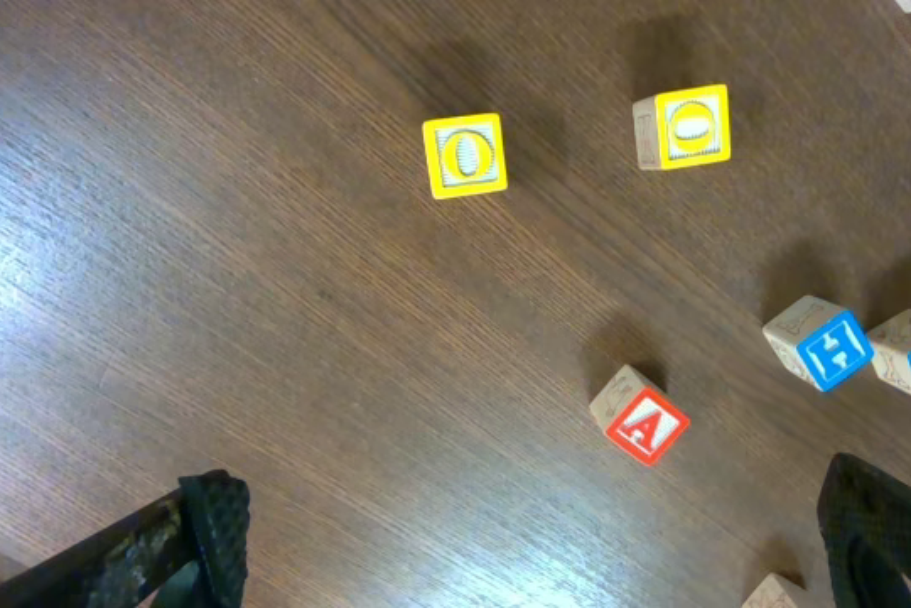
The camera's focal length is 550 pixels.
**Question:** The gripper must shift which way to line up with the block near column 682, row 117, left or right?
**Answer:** right

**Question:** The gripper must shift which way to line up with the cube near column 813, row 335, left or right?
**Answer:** right

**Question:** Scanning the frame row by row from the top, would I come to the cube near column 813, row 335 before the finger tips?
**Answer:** yes

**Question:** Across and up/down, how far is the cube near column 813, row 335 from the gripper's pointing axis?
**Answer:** 137 millimetres to the right, 50 millimetres down

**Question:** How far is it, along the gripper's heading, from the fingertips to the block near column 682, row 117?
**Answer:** 161 millimetres

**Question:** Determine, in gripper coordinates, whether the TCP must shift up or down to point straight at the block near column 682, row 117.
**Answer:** up

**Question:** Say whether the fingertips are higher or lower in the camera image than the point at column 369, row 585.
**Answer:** higher

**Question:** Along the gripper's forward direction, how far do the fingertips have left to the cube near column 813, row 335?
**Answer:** 148 millimetres

